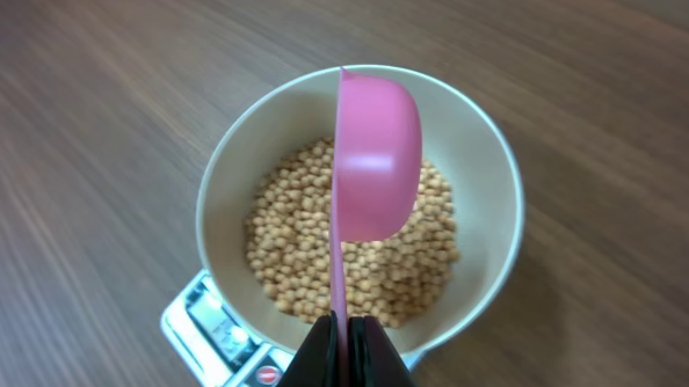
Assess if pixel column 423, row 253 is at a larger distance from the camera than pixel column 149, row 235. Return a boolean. False
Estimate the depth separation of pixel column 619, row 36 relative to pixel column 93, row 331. 47 mm.
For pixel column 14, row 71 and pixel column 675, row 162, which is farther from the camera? Pixel column 14, row 71.
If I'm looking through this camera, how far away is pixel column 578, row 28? 347 mm.
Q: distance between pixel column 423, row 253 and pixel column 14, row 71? 505 mm.
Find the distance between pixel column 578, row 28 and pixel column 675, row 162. 151 mm.
